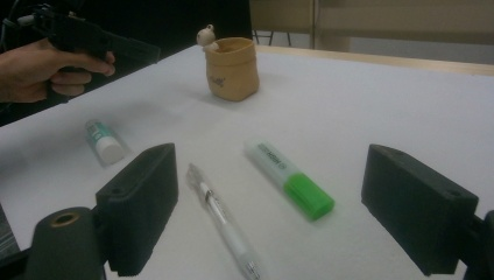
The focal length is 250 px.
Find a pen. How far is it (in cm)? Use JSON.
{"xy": [242, 252], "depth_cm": 18.7}
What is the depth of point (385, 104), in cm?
32.5
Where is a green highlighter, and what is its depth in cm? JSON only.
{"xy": [302, 189], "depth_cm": 21.3}
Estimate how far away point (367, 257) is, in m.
0.175
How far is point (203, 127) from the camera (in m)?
0.342
